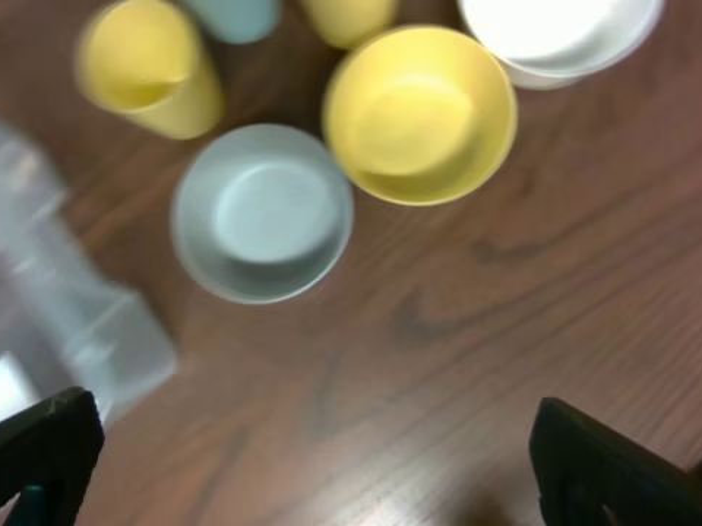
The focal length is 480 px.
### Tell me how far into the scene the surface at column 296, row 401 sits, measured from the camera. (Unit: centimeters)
Approx. 34.0 cm

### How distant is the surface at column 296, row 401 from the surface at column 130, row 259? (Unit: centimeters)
Approx. 16.9 cm

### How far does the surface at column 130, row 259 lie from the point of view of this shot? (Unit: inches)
Approx. 14.1 in

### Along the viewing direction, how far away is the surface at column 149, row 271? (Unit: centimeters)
Approx. 35.7 cm

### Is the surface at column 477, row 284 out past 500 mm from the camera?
No

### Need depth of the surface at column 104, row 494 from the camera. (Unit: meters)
Approx. 0.342 m

